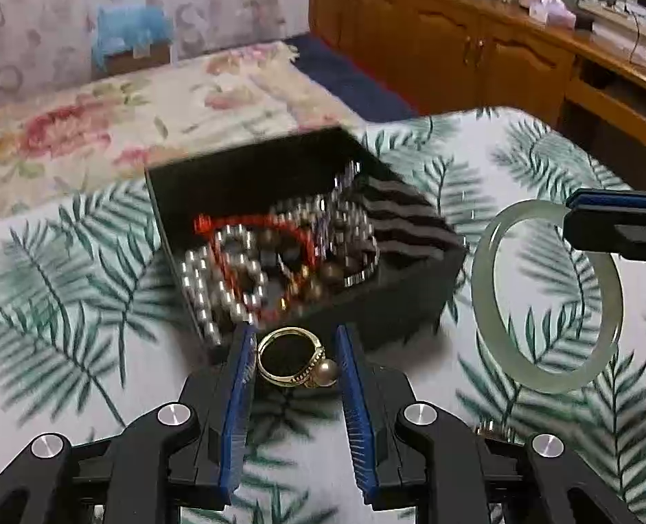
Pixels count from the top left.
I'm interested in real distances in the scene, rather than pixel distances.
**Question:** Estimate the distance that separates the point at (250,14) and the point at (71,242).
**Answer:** Around 2030 millimetres

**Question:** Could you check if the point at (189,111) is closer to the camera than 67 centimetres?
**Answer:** Nope

